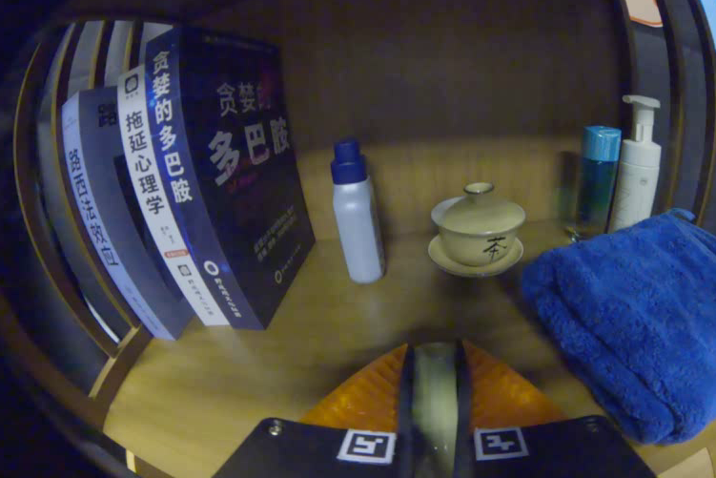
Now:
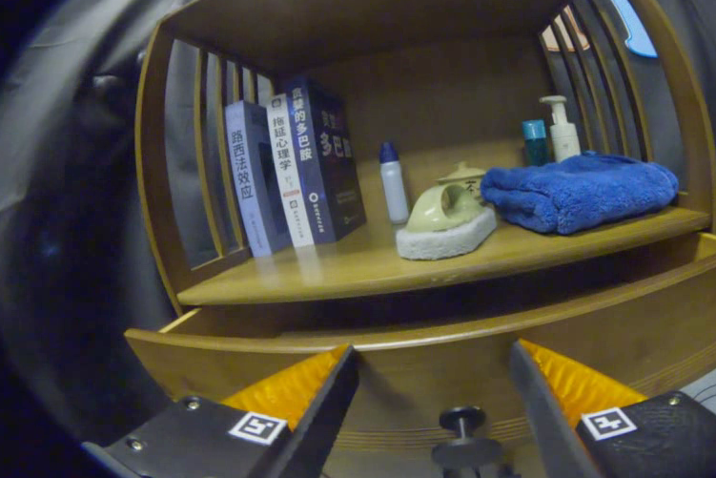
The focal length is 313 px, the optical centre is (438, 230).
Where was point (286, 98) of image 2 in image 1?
[145, 74]
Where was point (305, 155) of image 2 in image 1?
[181, 194]
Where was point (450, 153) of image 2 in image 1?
[454, 148]
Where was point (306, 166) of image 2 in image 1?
[187, 214]
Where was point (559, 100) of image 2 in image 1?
[649, 105]
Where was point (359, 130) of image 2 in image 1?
[304, 102]
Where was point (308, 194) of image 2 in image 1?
[201, 261]
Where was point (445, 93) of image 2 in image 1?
[460, 47]
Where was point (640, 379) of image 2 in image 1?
out of view
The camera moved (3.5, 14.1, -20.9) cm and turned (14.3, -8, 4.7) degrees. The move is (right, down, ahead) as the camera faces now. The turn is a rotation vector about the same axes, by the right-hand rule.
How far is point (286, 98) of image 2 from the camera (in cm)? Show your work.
Same point in image 1: (145, 74)
Lens distortion: too large to triangulate
Depth ≈ 36.7 cm
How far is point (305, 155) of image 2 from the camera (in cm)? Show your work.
Same point in image 1: (181, 194)
Lens distortion: too large to triangulate
Depth ≈ 38.5 cm
